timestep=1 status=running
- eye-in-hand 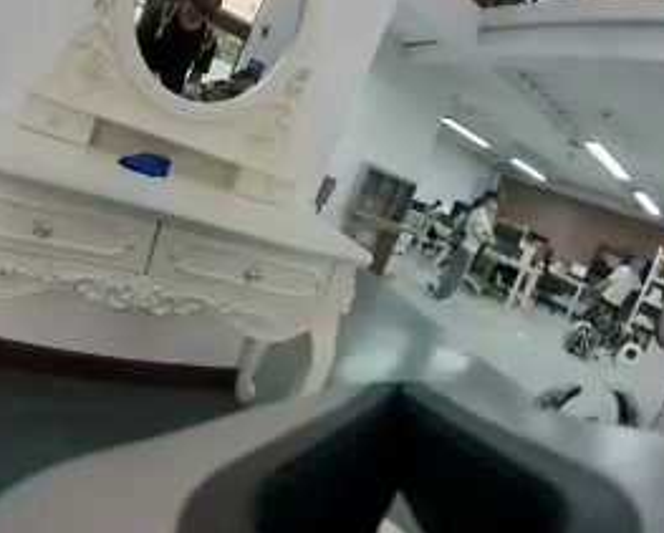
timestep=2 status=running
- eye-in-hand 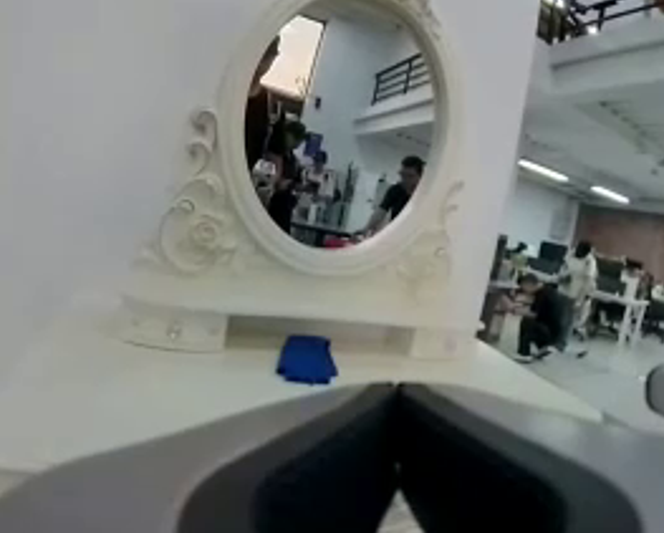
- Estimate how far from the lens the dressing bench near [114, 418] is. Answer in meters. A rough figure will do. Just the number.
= 0.4
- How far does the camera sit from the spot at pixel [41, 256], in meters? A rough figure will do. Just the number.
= 0.6
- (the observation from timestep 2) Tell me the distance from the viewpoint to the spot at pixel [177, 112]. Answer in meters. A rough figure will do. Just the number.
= 0.6
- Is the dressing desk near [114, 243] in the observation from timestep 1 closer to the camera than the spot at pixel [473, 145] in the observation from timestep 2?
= Yep
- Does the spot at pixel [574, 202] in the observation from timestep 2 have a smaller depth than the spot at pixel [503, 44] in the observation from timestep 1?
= Nope
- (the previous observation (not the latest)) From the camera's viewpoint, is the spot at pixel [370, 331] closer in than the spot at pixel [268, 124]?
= Nope
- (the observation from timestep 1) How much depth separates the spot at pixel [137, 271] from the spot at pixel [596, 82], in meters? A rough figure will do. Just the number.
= 1.9
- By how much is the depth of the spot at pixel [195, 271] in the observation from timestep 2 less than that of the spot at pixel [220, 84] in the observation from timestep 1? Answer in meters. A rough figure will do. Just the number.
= 0.3
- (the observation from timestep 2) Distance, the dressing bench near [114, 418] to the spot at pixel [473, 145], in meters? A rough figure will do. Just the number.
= 0.9
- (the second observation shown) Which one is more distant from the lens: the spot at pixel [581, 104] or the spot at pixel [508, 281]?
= spot at pixel [508, 281]
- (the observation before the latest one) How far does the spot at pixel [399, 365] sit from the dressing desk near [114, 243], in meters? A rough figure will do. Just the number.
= 1.9
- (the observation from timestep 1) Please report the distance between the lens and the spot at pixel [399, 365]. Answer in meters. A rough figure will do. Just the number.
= 2.3
